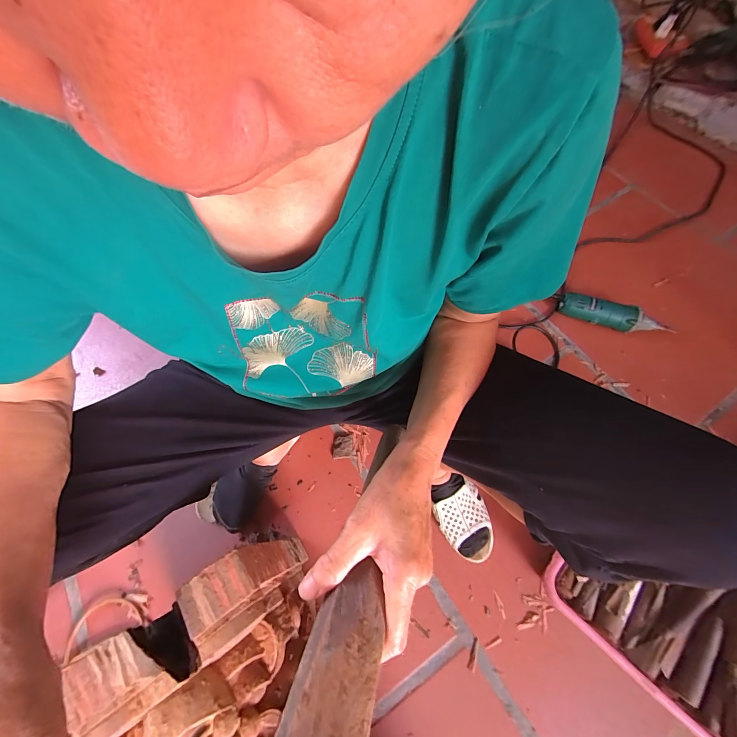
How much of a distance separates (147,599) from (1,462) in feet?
1.443

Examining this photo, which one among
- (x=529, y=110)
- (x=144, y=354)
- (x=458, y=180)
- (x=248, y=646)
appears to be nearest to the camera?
(x=529, y=110)

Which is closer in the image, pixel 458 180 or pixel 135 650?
pixel 458 180

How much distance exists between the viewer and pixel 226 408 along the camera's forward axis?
414 millimetres

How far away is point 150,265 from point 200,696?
0.352 metres

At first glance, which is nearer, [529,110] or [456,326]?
[529,110]

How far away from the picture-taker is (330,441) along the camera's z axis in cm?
64.6

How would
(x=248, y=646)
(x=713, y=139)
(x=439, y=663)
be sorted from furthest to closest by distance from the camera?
(x=713, y=139)
(x=439, y=663)
(x=248, y=646)

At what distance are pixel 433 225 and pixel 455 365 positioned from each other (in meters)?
0.159

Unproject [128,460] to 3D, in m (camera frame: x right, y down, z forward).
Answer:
(-0.236, 0.090, 0.324)

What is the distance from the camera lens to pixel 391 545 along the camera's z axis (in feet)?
0.760

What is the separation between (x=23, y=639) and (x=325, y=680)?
0.174 metres

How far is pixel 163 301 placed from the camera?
243mm

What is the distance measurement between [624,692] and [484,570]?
24.9 centimetres

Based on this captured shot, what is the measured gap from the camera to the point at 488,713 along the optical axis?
482mm

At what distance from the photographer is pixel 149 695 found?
0.905ft

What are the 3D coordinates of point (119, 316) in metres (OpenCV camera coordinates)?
(-0.184, -0.038, 0.243)

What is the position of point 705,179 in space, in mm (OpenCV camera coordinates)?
(818, -459, 798)

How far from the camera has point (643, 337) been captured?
2.284ft

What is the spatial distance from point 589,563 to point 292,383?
0.303m

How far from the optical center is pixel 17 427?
26.5 centimetres

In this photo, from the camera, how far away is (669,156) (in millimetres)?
864
